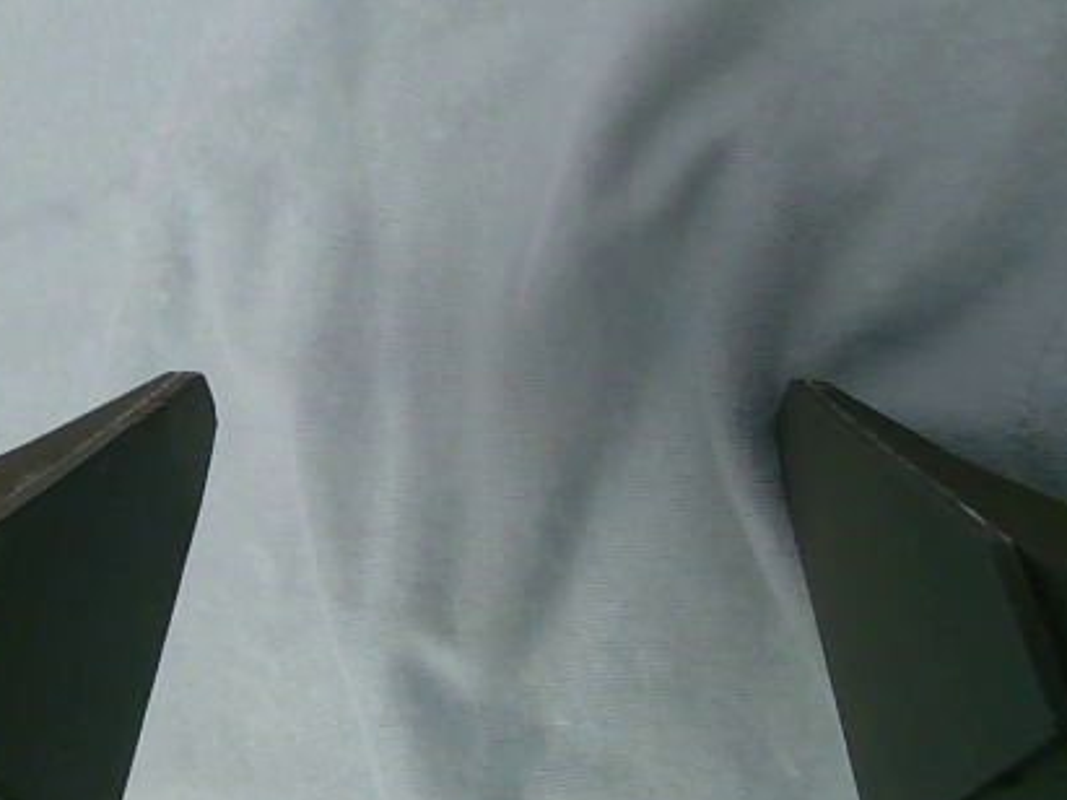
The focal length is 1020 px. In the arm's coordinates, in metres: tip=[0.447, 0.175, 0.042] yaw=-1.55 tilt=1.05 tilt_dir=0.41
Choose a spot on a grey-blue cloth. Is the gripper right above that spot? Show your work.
Grey-blue cloth: pixel (499, 66)
Going straight down, the gripper lands at: (573, 403)
Gap right in the image ~ -0.014 m
Gap up in the image ~ 0.058 m
Image right, in the arm's axes = (cos(yaw), sin(yaw)) = (cos(-1.55), sin(-1.55)) = (0.021, -1.000)
Image up, in the arm's axes = (-sin(yaw), cos(yaw)) = (1.000, 0.021)
Move = gap right * image right + gap up * image up = -0.014 * (0.021, -1.000) + 0.058 * (1.000, 0.021) = (0.058, 0.015) m
New position = tip + move = (0.447, 0.175) + (0.058, 0.015) = (0.505, 0.190) m
Distance to move = sqrt(0.058**2 + 0.015**2) = 0.060 m
Lined up (within 0.02 m)? 0.060 >= 0.02, so no
